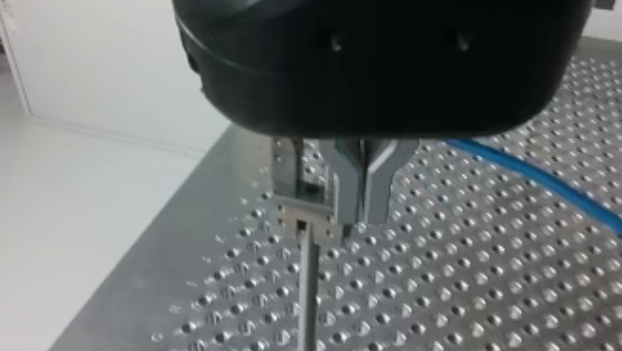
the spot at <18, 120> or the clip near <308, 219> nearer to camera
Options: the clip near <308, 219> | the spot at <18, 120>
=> the clip near <308, 219>
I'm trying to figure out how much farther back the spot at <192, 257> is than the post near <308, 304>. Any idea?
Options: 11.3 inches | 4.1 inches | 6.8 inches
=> 4.1 inches
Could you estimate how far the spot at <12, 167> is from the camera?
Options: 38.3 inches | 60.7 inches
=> 60.7 inches
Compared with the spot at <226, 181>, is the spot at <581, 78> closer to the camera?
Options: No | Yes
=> No
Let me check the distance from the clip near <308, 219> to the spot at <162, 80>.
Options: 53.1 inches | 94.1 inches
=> 53.1 inches
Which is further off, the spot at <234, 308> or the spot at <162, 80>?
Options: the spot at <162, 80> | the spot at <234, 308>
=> the spot at <162, 80>
